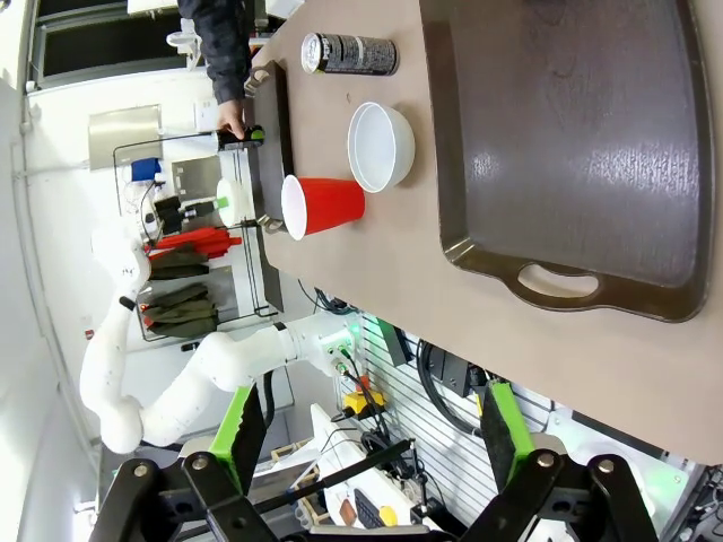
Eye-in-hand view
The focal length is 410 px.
1. What's nearer the camera in this picture, the spot at x=66, y=26 or the spot at x=504, y=165?
Options: the spot at x=66, y=26 | the spot at x=504, y=165
the spot at x=504, y=165
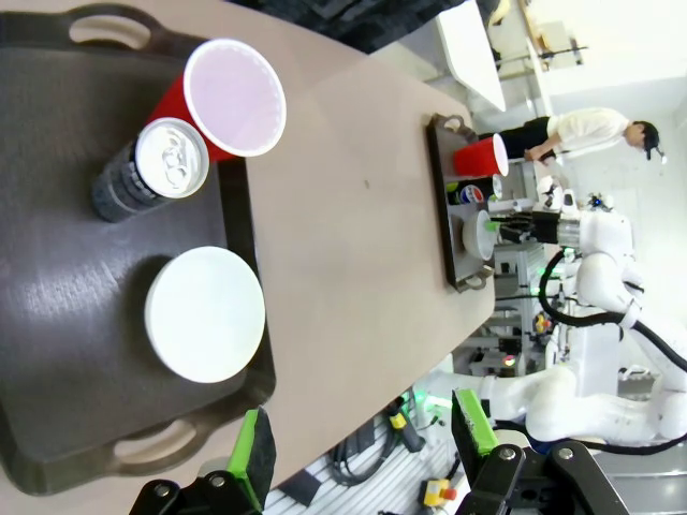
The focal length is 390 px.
2. What's nearer the camera in this picture, the spot at x=371, y=381 or the spot at x=93, y=469?
Options: the spot at x=371, y=381 | the spot at x=93, y=469
the spot at x=93, y=469
